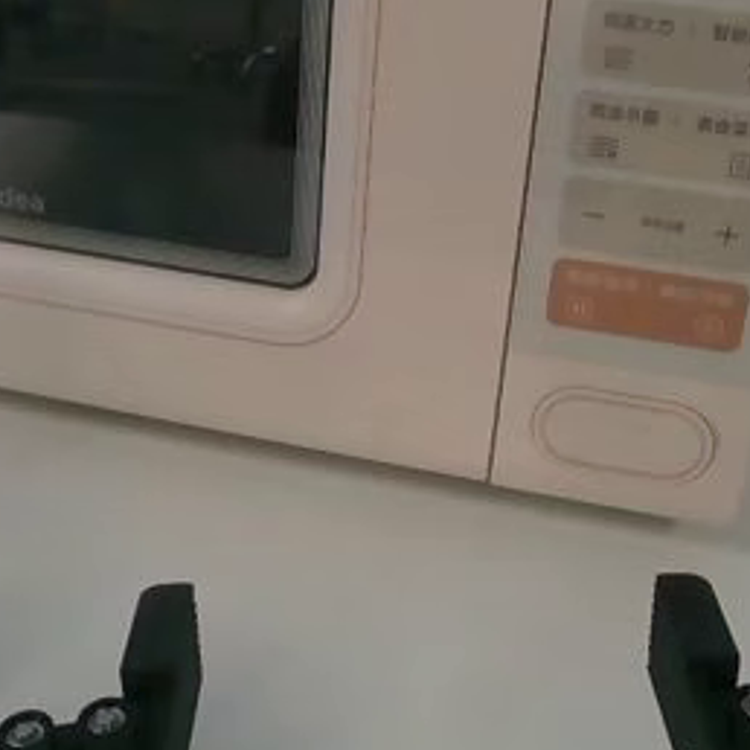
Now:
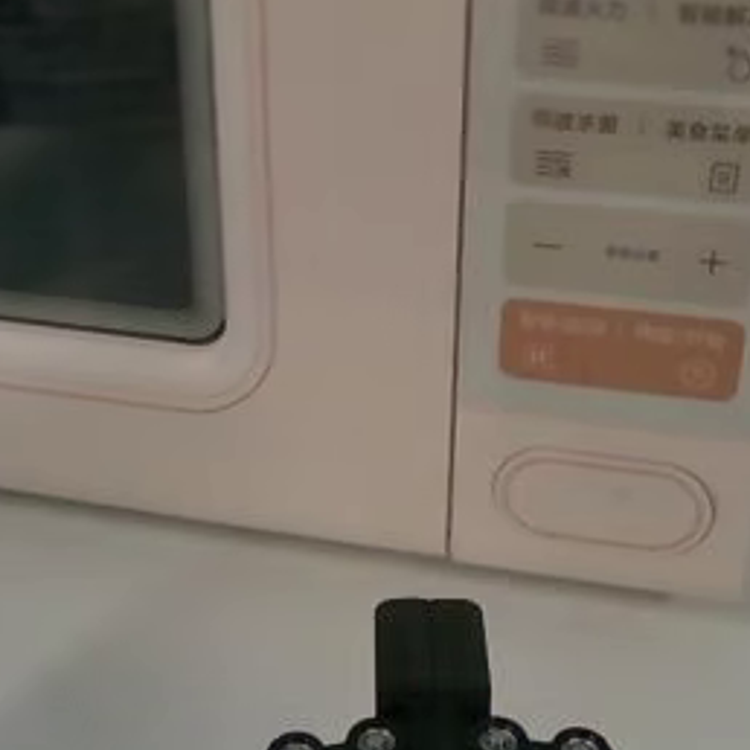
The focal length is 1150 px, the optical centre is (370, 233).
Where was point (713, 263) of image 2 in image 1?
[728, 235]
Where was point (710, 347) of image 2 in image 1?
[721, 305]
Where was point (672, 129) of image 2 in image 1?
[702, 124]
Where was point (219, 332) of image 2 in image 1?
[310, 279]
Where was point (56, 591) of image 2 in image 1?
[153, 494]
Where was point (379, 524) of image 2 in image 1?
[432, 450]
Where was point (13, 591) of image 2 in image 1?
[116, 492]
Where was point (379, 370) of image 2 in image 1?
[445, 315]
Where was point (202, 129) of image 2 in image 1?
[315, 106]
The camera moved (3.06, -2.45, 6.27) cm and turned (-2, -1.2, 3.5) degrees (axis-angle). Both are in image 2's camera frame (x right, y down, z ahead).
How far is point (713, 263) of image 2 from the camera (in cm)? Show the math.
Match in image 1: (728, 235)
Lens distortion: small
With the camera's turn undone = (728, 235) rotated by (2, 1.2, -3.5) degrees = (753, 172)
Shift in y = 172 - 263 = -91 px
Pixels from centre = 172 - 233 = -61 px
Depth = (focal length * move down - pixels from centre * move ahead) / shift = (1150 * (-2.45) - (-61) * 6.27) / (-91) = (-2817.5 - (-382.47)) / (-91) = -2435.03 / (-91) = 26.8 cm
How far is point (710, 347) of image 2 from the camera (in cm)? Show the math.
Match in image 1: (721, 305)
Lens distortion: small
With the camera's turn undone = (721, 305) rotated by (2, 1.2, -3.5) degrees = (750, 243)
Shift in y = 243 - 347 = -104 px
Pixels from centre = 243 - 233 = 10 px
Depth = (focal length * move down - pixels from centre * move ahead) / shift = (1150 * (-2.45) - 10 * 6.27) / (-104) = (-2817.5 - 62.7) / (-104) = -2880.2 / (-104) = 27.7 cm
